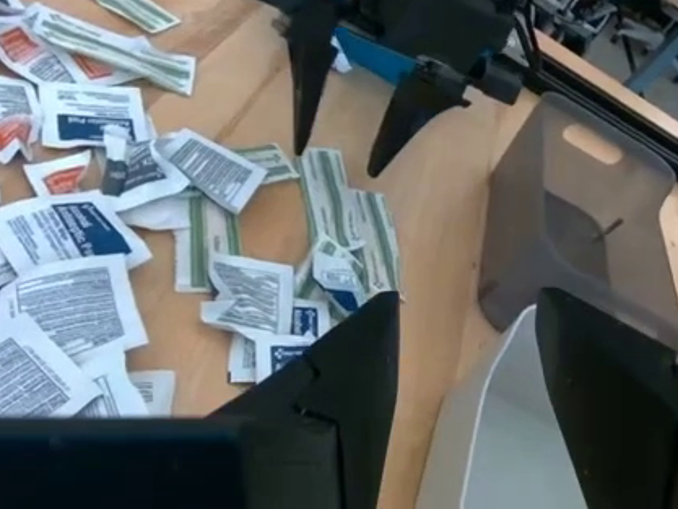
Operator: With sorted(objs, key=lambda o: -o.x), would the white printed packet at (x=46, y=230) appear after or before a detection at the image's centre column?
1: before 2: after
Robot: 2
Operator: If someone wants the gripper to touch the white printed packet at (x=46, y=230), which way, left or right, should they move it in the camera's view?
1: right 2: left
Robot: 2
